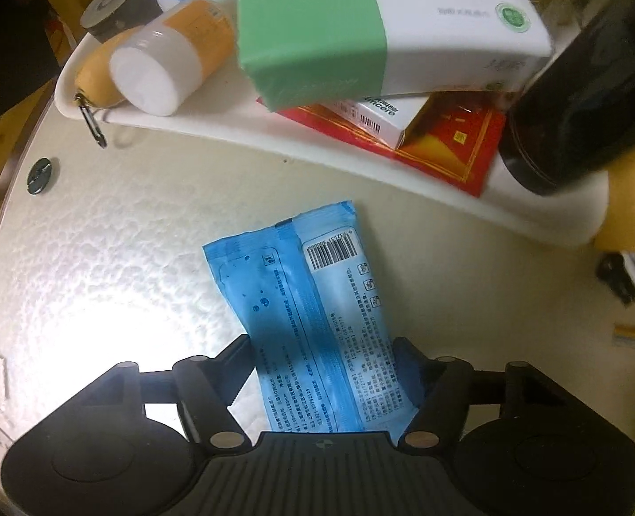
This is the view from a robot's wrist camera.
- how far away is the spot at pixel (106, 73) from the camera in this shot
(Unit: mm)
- From the viewpoint of this photo, the spot at pixel (106, 73) is 159mm away.
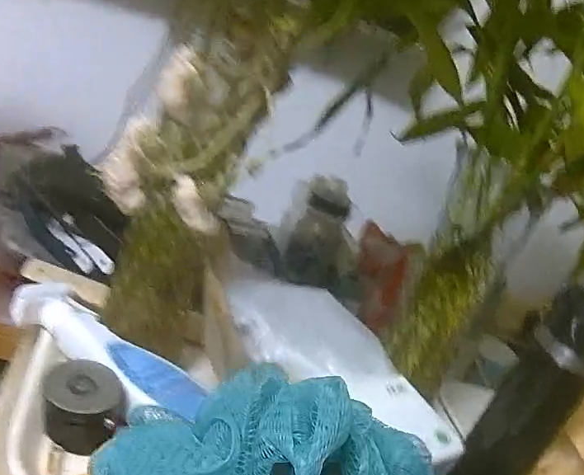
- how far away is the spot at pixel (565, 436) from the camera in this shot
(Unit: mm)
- From the viewpoint of this photo, the spot at pixel (565, 436) is 521mm away.
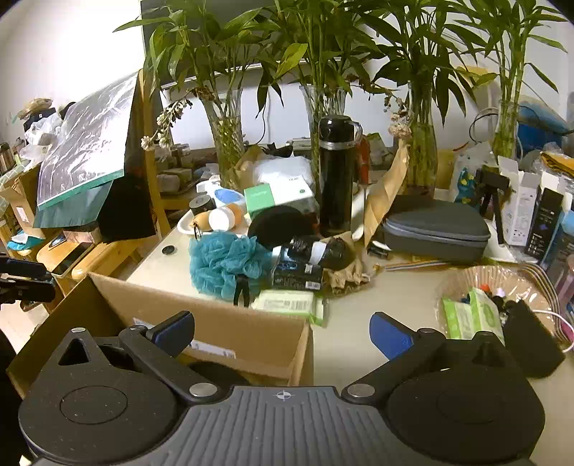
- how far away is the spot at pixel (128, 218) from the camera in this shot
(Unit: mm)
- From the viewpoint of this photo, the spot at pixel (128, 218) is 723mm away.
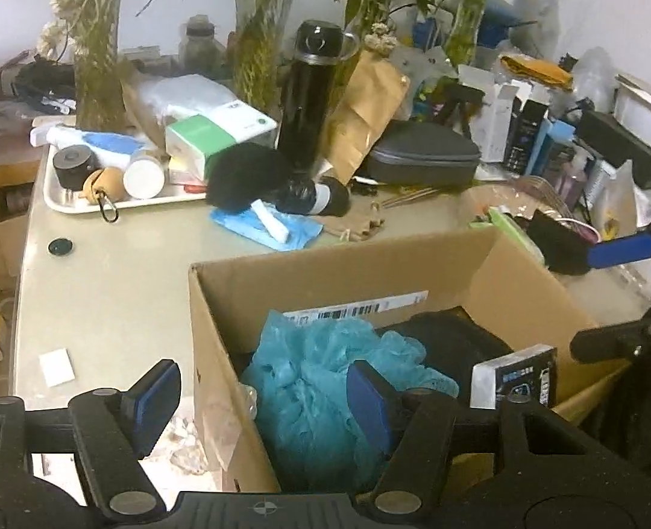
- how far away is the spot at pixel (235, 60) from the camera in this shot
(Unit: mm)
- From the viewpoint of this photo, the spot at pixel (235, 60) is 668mm away.
